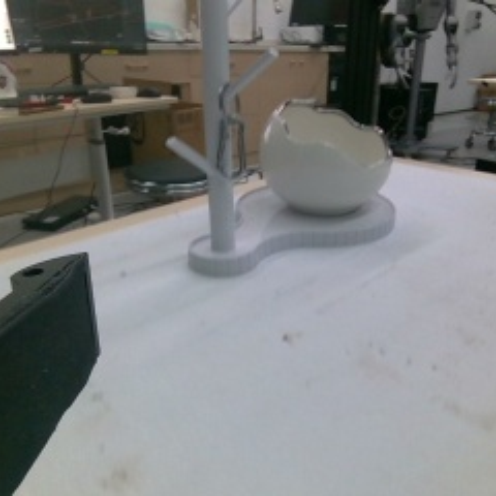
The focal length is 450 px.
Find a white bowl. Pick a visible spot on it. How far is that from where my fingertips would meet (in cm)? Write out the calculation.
Where the fingertips would meet: at (305, 273), depth ≈ 11.2 cm
White bowl: at (323, 153), depth ≈ 39.6 cm
Forward = object depth - fingertip depth = 39.6 - 11.2 = 28.4 cm
Right of the fingertips ≈ 4.3 cm
Down from the fingertips ≈ -8.8 cm
Total distance = √(forward² + right² + down²) = √(28.4² + 4.3² + (-8.8)²) = 30.0 cm
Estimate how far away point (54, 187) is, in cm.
191.2
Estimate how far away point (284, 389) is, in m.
0.23
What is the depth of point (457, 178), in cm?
63.3
